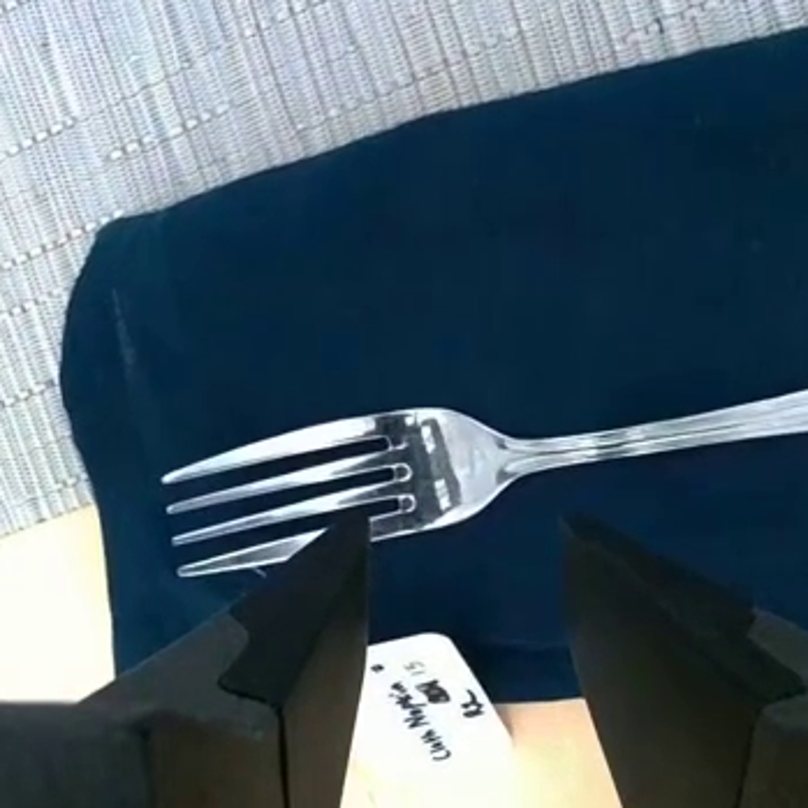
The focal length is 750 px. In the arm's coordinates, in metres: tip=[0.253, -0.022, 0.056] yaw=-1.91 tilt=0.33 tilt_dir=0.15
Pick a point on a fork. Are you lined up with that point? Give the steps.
Fork: pixel (584, 445)
Where the gripper would land: (490, 495)
Gap right in the image ~ 0.019 m
Gap up in the image ~ 0.011 m
Image right, in the arm's axes = (cos(yaw), sin(yaw)) = (cos(-1.91), sin(-1.91)) = (-0.333, -0.943)
Image up, in the arm's axes = (-sin(yaw), cos(yaw)) = (0.943, -0.333)
Move = gap right * image right + gap up * image up = 0.019 * (-0.333, -0.943) + 0.011 * (0.943, -0.333) = (0.004, -0.022) m
Goal = tip + move = (0.253, -0.022) + (0.004, -0.022) = (0.257, -0.044) m
Length of the move = sqrt(0.004**2 + (-0.022)**2) = 0.022 m
Lined up (within 0.02 m)? 0.022 >= 0.02, so no
